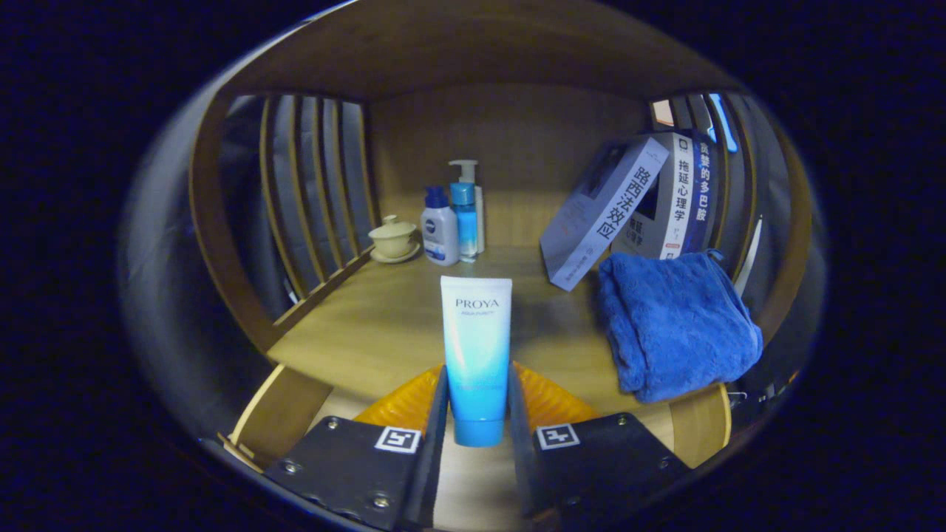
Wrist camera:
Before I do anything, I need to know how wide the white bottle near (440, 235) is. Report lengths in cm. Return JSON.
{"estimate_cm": 5.8}
